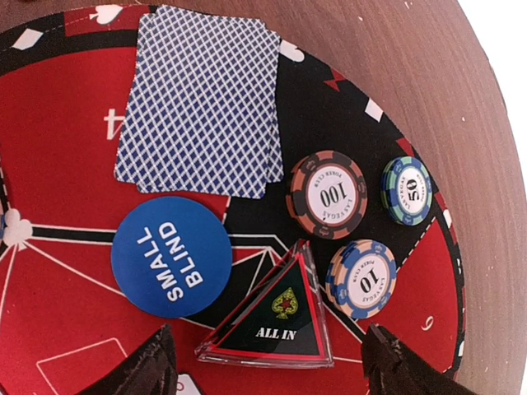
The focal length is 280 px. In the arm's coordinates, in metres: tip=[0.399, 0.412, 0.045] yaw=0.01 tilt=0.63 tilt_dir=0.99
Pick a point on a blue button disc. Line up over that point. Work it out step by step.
Blue button disc: pixel (170, 248)
Where the gripper would land: (254, 326)
Offset right in the picture ≈ -0.033 m
Offset up in the picture ≈ 0.035 m
Picture right, in the arm's axes = (cos(yaw), sin(yaw)) = (cos(0.01), sin(0.01)) = (1.000, 0.010)
Picture up, in the arm's axes = (-sin(yaw), cos(yaw)) = (-0.010, 1.000)
Move = offset right × picture right + offset up × picture up = -0.033 × (1.000, 0.010) + 0.035 × (-0.010, 1.000) = (-0.033, 0.035) m
Target = tip + move = (0.399, 0.412) + (-0.033, 0.035) = (0.366, 0.447) m
Length of the move = √((-0.033)² + 0.035²) = 0.048 m
Already lined up (within 0.02 m)? 0.048 ≥ 0.02, so no
